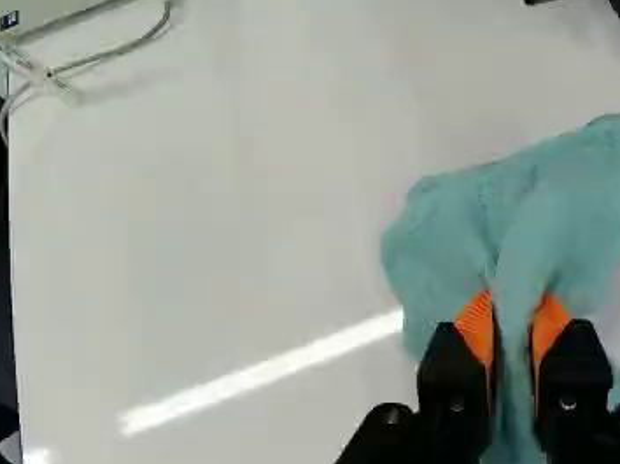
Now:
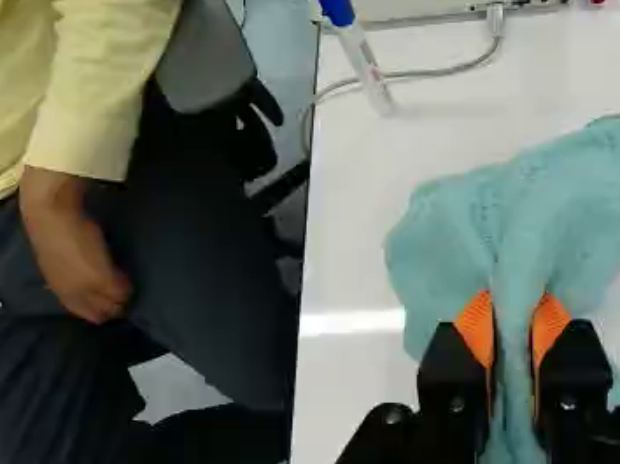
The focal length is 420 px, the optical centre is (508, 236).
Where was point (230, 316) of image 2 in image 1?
hidden
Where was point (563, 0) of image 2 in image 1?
out of view
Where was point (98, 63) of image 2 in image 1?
out of view
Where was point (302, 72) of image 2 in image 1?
hidden
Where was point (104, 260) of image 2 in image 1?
out of view
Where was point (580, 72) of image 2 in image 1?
[256, 16]
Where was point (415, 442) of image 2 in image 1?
on the gripper
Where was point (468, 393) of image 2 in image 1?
on the gripper
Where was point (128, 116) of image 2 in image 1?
out of view
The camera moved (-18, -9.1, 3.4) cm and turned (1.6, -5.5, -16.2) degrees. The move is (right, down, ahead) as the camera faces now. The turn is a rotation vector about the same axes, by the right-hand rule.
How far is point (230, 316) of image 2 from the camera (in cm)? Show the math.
In image 1: hidden, so can't triangulate
Depth by eye ≈ 48.5 cm
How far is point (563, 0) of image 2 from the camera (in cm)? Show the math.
In image 1: out of view, so can't triangulate
Depth by eye ≈ 36.9 cm
